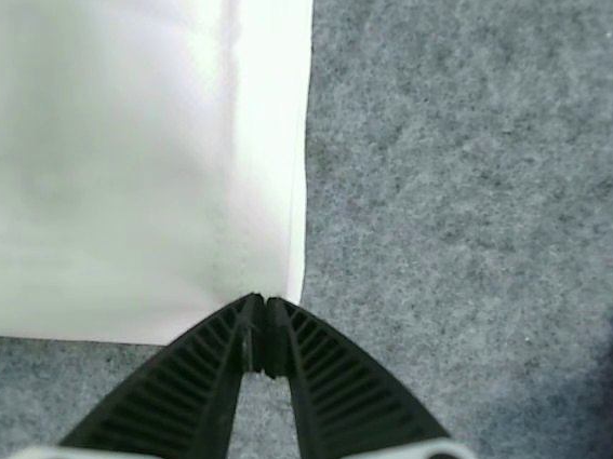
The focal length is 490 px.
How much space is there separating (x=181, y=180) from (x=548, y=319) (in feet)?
0.369

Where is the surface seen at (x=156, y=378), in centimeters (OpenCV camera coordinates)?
(-2.8, 2.8, 9.2)

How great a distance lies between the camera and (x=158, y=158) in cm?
13.3

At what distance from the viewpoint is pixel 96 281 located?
13.7cm

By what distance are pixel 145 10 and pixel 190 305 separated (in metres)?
0.080

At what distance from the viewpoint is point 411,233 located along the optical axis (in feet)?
0.456

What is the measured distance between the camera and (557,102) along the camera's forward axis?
0.135 metres

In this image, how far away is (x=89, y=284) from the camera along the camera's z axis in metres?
0.137

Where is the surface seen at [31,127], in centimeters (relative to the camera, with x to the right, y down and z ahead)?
(-7.3, -2.7, 13.0)

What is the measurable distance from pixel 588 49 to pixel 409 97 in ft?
0.166

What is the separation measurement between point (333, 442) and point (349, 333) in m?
0.065

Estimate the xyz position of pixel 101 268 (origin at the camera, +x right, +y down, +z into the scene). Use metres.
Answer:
(-0.057, 0.011, 0.137)

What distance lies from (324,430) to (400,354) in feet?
0.225

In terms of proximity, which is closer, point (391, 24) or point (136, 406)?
point (136, 406)

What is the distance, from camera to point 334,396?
8.8 cm

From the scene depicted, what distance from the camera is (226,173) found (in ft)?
0.440

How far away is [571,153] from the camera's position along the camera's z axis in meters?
0.137

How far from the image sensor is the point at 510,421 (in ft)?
0.490

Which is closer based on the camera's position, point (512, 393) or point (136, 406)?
point (136, 406)
